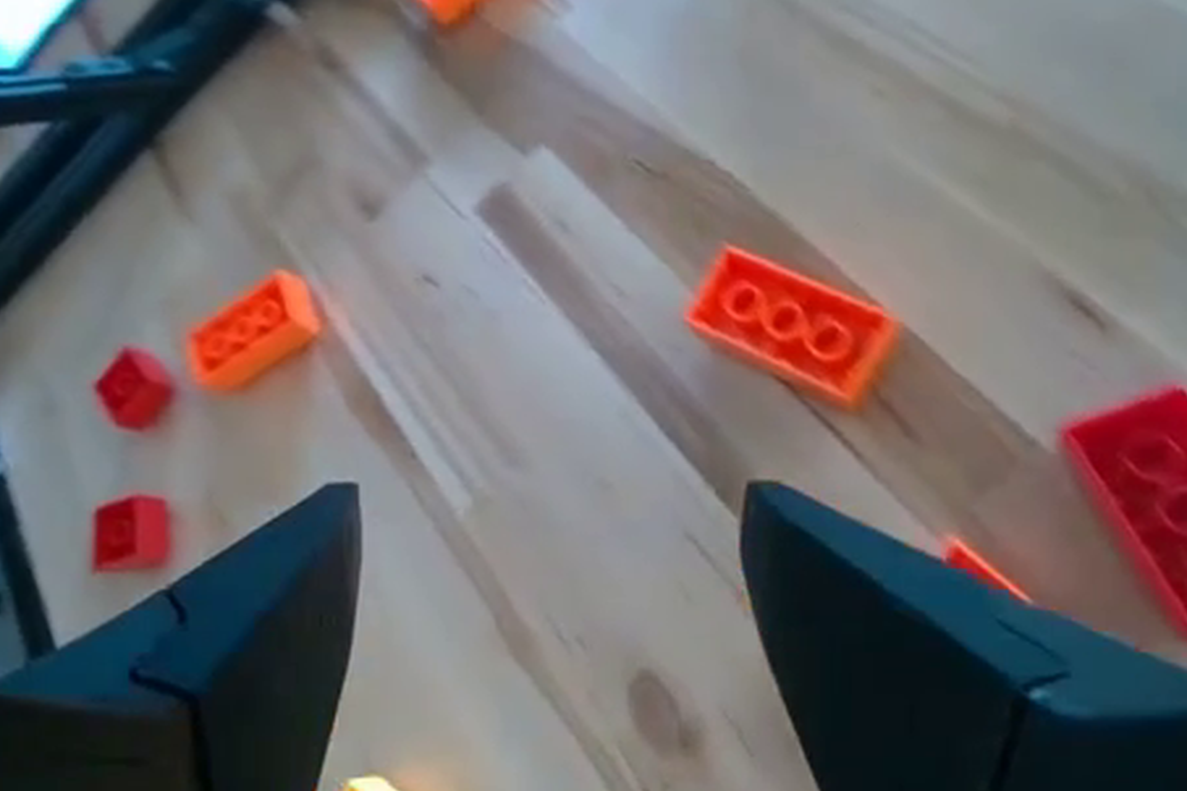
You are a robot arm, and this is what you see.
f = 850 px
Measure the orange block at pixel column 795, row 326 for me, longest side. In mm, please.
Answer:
67
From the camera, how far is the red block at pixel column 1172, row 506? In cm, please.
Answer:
23.1
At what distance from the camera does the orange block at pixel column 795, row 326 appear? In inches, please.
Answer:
11.8
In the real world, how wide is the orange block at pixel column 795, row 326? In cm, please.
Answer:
3.6
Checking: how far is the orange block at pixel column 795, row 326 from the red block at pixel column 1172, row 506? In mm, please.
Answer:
117
